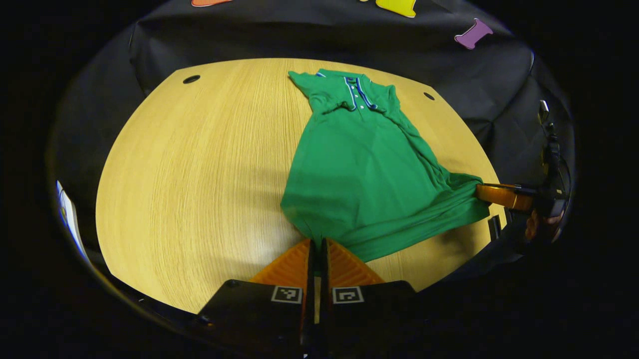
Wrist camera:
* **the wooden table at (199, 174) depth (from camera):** 17.5 cm
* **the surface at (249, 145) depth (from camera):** 20.2 cm
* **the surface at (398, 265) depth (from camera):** 14.7 cm
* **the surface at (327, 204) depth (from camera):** 15.5 cm
